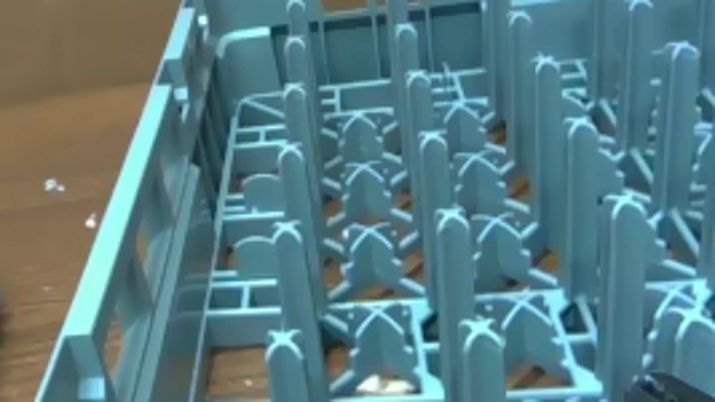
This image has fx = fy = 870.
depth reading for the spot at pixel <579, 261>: 37 centimeters
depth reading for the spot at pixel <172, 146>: 35 centimeters
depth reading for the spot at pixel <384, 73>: 53 centimeters
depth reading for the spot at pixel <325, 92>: 53 centimeters
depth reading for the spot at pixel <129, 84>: 62 centimeters
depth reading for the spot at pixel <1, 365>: 38 centimeters
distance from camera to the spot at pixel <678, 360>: 30 centimeters
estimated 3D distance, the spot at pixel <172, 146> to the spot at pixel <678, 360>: 19 centimeters
